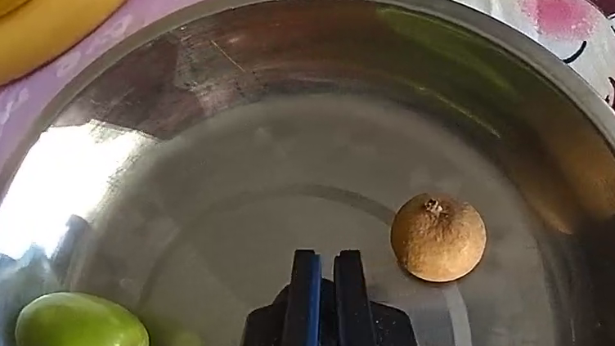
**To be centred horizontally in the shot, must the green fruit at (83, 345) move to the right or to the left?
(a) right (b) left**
a

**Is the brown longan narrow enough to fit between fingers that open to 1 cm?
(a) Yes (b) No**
b

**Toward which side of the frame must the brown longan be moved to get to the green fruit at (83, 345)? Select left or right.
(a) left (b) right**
a

